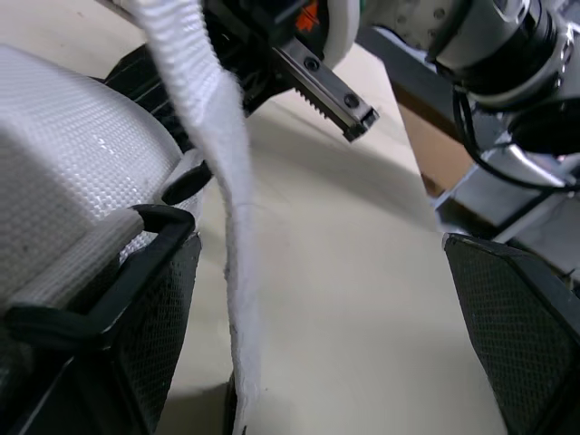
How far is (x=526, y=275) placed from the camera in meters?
0.068

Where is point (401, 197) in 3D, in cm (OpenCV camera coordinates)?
(8.6, -1.6, 27.6)

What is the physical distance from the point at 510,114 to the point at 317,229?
0.172 m

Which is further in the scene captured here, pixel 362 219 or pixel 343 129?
pixel 362 219

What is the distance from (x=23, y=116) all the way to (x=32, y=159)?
0.035 ft

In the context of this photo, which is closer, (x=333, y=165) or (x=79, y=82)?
(x=79, y=82)

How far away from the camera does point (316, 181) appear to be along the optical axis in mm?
224

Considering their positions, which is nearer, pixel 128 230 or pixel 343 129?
pixel 128 230

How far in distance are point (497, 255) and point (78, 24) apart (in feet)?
0.791

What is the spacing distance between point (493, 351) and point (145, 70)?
125 millimetres

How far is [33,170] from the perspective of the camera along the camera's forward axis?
61mm

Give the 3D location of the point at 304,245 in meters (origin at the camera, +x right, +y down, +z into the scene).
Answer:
(0.007, 0.014, 0.176)

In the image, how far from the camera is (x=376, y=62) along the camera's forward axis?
0.558 m

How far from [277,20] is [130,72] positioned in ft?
0.166

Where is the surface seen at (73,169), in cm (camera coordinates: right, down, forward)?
(-4.2, -0.9, 6.8)

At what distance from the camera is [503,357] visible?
73 mm

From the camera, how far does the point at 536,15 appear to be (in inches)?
7.86

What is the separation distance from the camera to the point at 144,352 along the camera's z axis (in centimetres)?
6.1

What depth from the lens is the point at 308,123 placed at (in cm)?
27.7

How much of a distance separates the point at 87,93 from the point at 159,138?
2.0cm

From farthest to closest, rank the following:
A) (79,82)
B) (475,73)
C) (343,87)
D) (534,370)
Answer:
1. (475,73)
2. (343,87)
3. (79,82)
4. (534,370)

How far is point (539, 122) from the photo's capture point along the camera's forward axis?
241 millimetres

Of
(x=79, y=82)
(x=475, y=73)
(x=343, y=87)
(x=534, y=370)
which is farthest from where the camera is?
(x=475, y=73)
